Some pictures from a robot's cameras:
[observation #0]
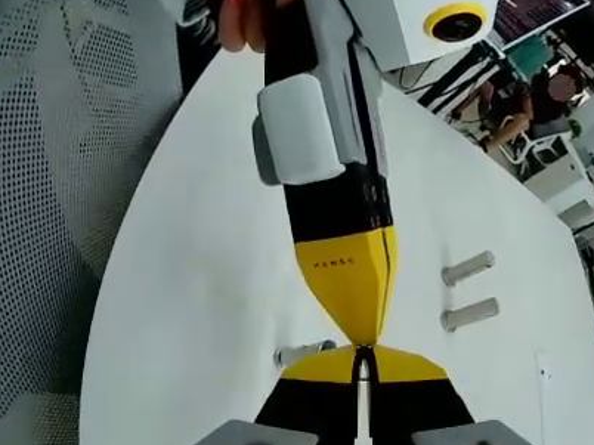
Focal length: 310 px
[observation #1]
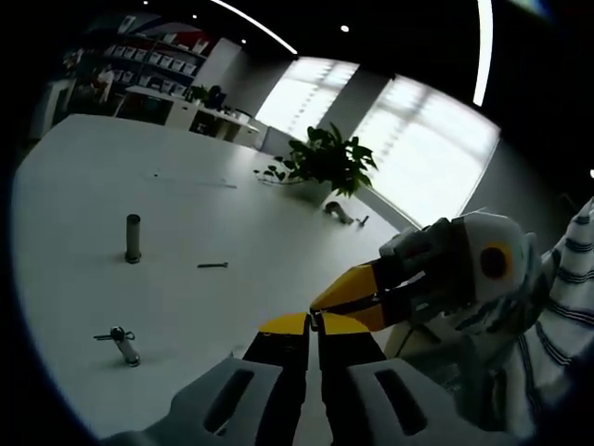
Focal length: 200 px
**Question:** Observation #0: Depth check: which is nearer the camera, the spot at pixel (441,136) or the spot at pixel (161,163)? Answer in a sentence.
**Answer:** The spot at pixel (161,163) is nearer the lens.

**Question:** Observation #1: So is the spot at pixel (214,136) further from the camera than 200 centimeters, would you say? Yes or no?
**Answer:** Yes.

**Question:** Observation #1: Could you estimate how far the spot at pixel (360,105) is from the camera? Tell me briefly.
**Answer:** 243.5 centimeters.

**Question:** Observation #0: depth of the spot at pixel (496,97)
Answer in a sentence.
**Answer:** It's about 178.7 centimeters away.

